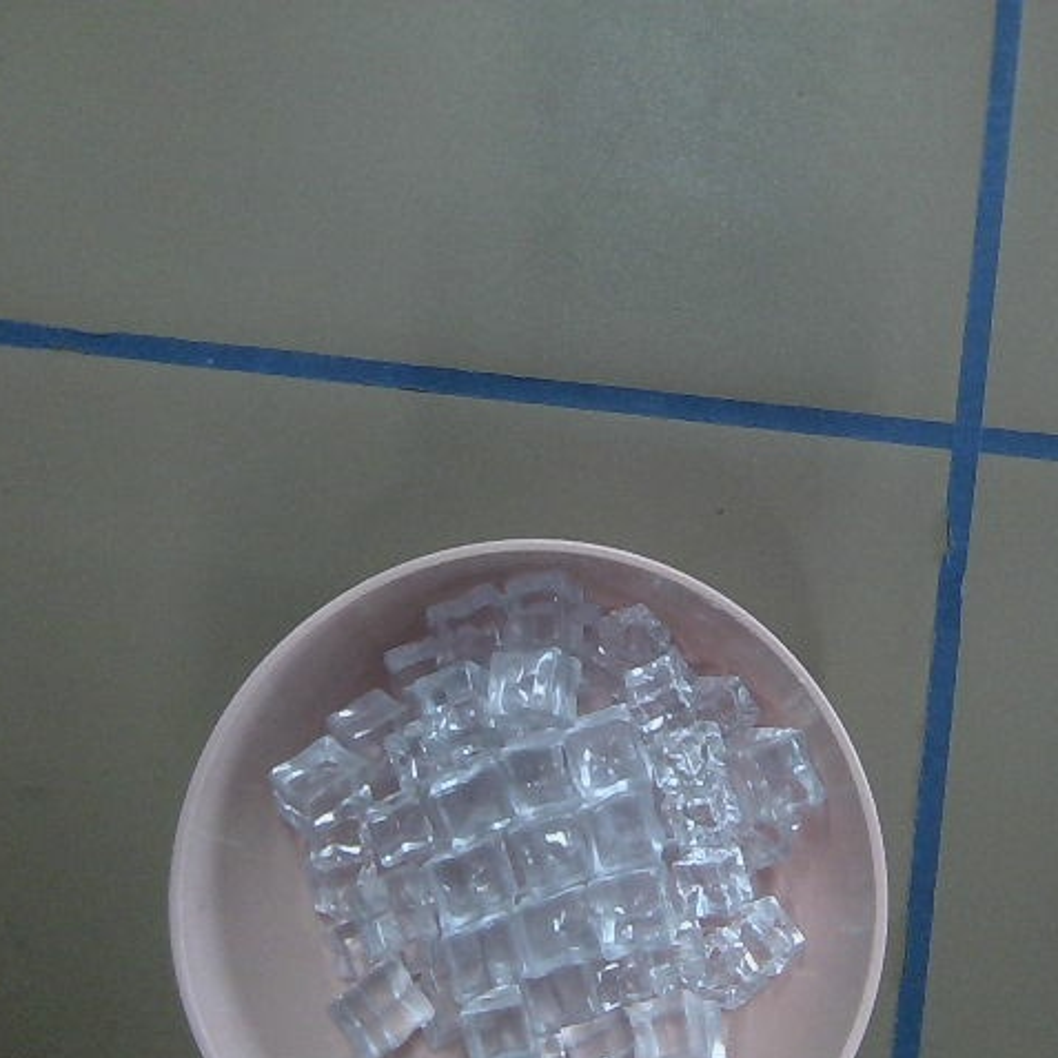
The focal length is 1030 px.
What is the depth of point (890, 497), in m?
0.392
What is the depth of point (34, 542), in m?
0.392
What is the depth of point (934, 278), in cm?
39.6
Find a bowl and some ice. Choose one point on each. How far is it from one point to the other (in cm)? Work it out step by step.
Bowl: pixel (251, 970), depth ≈ 31.5 cm
Ice: pixel (548, 848), depth ≈ 32.7 cm
Gap across the image ≈ 9.7 cm
Depth gap = 32.7 - 31.5 = 1.2 cm
Total distance = √(gap across the image² + depth gap²) = √(9.7² + 1.2²) = 9.8 cm
